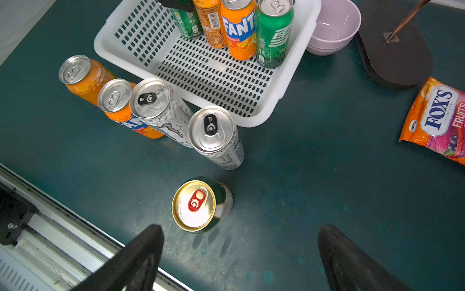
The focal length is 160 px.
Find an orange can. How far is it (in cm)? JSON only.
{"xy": [83, 74], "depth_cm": 26.4}
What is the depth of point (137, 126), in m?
0.28
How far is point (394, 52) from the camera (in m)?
0.34
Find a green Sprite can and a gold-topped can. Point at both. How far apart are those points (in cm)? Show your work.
Green Sprite can: pixel (275, 11), depth ≈ 26.3 cm
Gold-topped can: pixel (202, 200), depth ≈ 19.7 cm
Gap in the image plane ≈ 28.2 cm
Depth gap = 26.3 - 19.7 = 6.6 cm
Straight-line distance = √(gap in the image plane² + depth gap²) = √(28.2² + 6.6²) = 29.0 cm
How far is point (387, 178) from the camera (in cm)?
29.5
